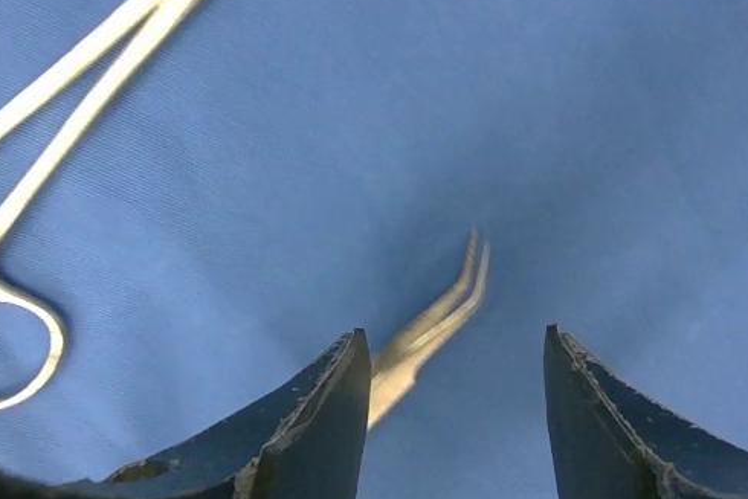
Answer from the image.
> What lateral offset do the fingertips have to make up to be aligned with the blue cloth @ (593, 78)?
Right 34 mm.
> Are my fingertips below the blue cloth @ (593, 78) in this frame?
Yes.
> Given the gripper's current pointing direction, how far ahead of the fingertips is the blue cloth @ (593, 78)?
59 mm.
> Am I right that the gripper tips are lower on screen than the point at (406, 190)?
Yes.
